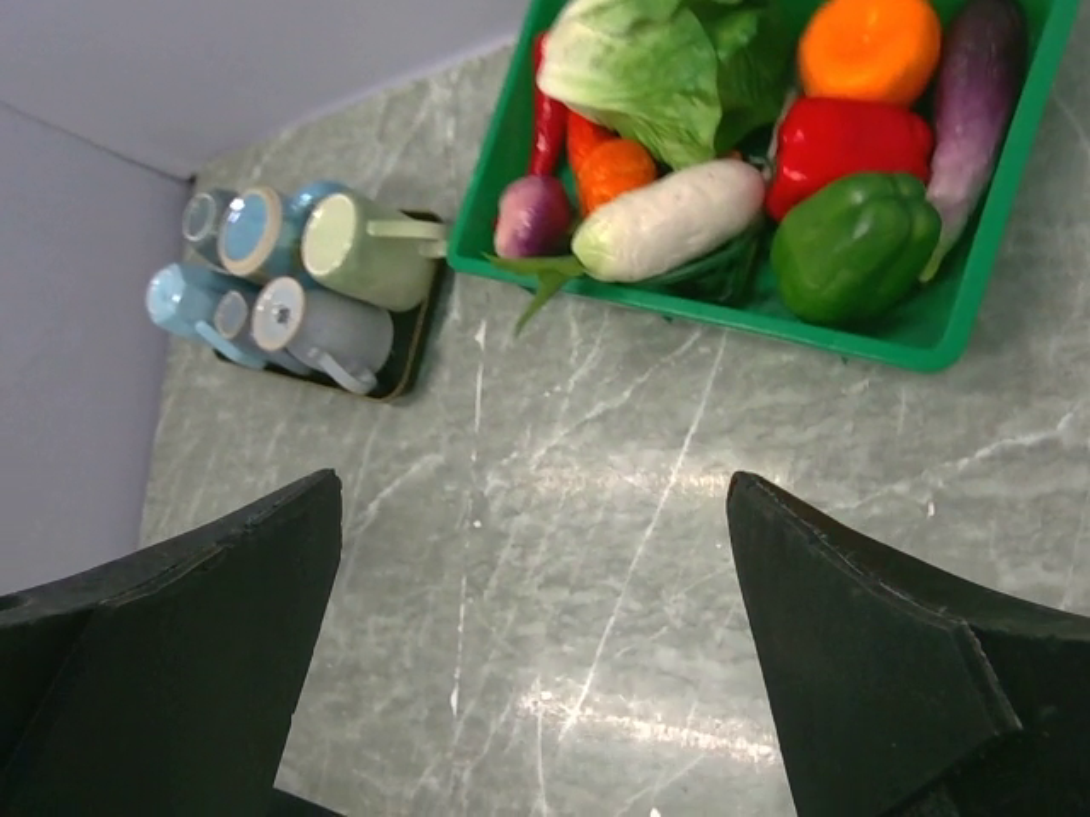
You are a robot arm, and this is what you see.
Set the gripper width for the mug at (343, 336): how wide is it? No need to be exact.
About 7 centimeters

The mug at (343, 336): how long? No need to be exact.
About 12 centimeters

